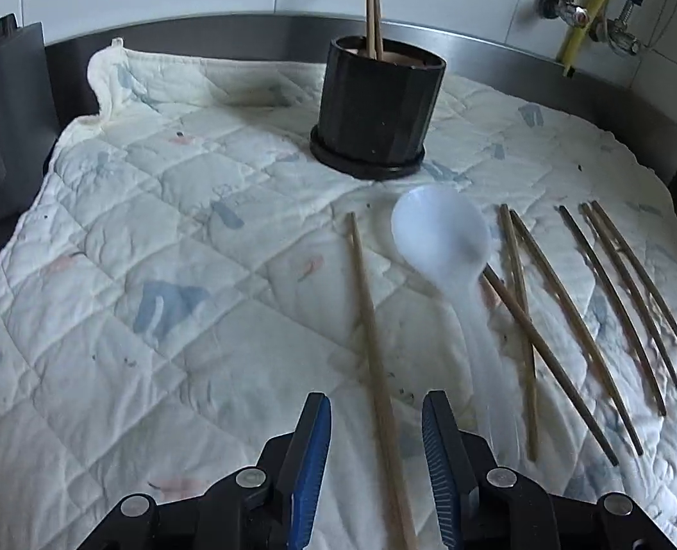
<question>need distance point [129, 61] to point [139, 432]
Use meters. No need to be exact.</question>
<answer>~0.40 meters</answer>
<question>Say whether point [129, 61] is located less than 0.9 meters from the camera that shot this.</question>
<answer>Yes</answer>
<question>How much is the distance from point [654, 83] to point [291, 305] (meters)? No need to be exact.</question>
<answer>~0.77 meters</answer>
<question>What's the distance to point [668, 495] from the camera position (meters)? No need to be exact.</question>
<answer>~0.16 meters</answer>
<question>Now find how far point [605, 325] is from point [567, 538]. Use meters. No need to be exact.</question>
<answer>~0.26 meters</answer>
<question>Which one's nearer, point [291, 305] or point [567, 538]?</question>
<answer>Point [567, 538]</answer>
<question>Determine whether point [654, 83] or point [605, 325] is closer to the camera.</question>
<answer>Point [605, 325]</answer>
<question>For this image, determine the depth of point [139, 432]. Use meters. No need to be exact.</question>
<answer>~0.17 meters</answer>
